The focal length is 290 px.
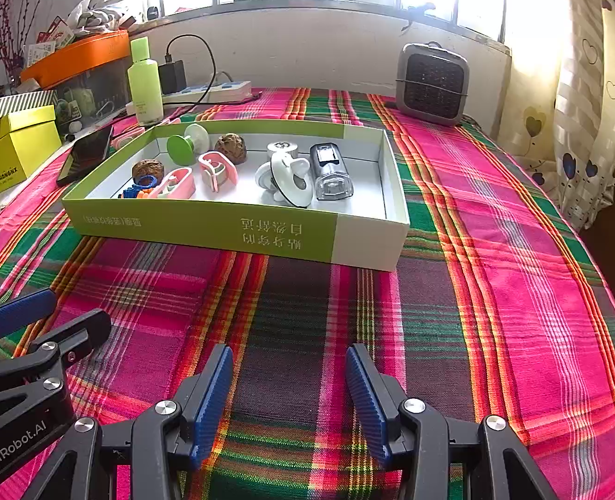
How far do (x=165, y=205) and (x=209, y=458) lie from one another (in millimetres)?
133

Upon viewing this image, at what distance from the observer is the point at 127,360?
114mm

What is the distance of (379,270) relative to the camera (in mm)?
164

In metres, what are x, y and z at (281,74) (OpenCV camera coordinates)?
(-0.053, -0.416, 0.584)

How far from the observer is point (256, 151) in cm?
27.1

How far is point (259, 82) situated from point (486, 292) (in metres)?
0.65

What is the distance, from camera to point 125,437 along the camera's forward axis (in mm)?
54

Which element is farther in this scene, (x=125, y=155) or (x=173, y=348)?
(x=125, y=155)

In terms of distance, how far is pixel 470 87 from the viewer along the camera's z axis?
546mm

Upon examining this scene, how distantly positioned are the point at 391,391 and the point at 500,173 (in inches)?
13.46

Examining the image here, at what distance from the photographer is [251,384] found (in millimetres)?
112

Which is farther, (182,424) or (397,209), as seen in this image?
(397,209)

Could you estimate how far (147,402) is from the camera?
10.0 cm

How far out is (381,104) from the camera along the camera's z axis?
0.47m

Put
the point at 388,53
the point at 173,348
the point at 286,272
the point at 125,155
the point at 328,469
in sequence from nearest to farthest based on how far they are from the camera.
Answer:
the point at 328,469 < the point at 173,348 < the point at 286,272 < the point at 125,155 < the point at 388,53

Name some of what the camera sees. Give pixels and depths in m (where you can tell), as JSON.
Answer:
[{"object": "box", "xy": [241, 233], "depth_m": 0.158}, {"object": "curtain", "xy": [591, 106]}]

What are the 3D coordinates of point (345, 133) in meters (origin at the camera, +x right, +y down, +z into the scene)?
(0.036, -0.108, 0.250)

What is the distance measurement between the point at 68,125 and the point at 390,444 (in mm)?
769
